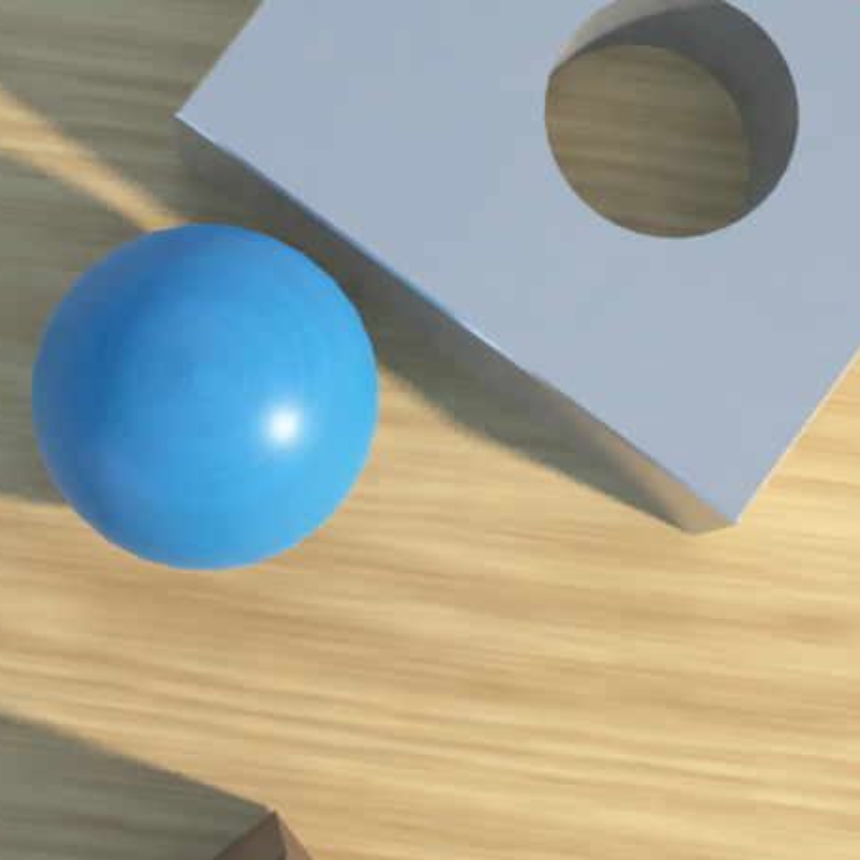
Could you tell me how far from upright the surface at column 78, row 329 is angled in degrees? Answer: 40 deg.
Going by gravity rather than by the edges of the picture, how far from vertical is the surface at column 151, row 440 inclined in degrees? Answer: 66 deg.
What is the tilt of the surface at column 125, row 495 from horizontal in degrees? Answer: 50 deg.
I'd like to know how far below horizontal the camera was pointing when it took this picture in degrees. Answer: 82 deg.
